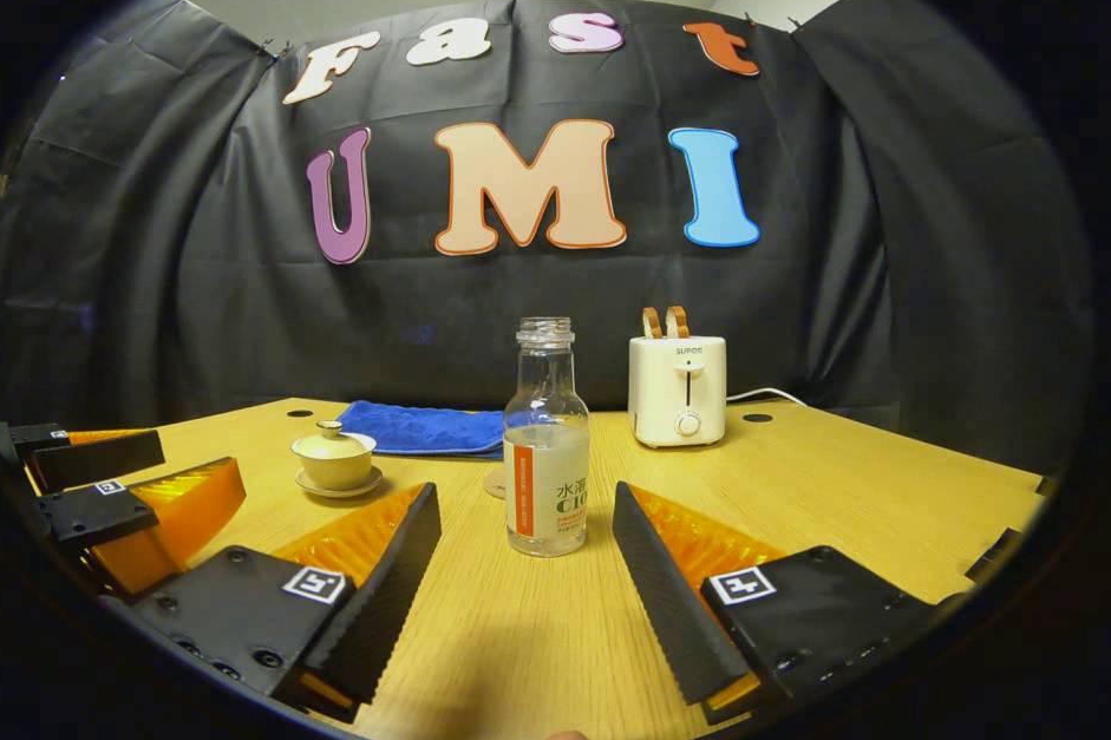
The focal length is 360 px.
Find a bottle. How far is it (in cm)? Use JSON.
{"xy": [544, 412], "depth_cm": 23.5}
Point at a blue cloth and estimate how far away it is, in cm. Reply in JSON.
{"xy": [407, 430], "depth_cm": 48.5}
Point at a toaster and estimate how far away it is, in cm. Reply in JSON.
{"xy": [675, 388], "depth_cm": 43.9}
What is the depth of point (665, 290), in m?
0.63
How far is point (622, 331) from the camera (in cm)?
64.5
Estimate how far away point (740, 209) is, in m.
0.58
